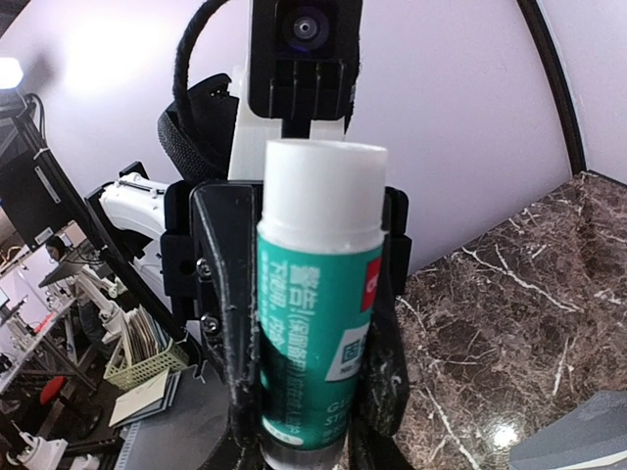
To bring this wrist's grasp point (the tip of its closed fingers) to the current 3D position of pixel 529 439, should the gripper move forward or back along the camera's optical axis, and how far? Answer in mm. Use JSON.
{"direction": "forward", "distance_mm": 168}

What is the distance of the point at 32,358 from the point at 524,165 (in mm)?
3678

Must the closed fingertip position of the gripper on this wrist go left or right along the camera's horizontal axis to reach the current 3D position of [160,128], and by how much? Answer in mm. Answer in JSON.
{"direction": "left", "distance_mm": 99}

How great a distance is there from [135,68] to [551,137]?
33.46 inches

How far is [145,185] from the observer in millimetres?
350

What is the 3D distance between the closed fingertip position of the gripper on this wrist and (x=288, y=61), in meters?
0.11

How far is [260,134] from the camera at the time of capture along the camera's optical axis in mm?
125

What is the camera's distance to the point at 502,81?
533 millimetres

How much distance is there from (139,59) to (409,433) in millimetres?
730

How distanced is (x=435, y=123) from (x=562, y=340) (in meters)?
0.42

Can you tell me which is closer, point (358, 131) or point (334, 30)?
point (334, 30)

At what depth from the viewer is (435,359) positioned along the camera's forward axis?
0.44 meters

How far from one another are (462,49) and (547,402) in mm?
586

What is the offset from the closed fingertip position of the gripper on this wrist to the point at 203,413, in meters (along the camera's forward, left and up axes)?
(0.492, 0.202, -0.303)

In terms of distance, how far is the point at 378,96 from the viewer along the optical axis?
21.56 inches

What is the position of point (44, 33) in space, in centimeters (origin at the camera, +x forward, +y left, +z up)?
(45.5, 53.1, 41.3)

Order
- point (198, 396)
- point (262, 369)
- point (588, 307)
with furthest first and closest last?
1. point (198, 396)
2. point (588, 307)
3. point (262, 369)

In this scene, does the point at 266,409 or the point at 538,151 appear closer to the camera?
the point at 266,409

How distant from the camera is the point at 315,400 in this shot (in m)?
0.06

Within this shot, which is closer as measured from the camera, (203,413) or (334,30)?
(334,30)

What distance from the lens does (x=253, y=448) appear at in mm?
61

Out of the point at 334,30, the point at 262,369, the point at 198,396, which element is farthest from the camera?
the point at 198,396

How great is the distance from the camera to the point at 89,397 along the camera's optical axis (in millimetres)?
2586

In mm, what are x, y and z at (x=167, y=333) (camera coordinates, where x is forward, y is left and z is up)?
(766, 342, -243)

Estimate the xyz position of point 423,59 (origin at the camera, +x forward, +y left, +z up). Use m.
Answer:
(0.522, -0.215, 0.317)

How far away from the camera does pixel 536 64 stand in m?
0.52

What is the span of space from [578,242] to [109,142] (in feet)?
2.84
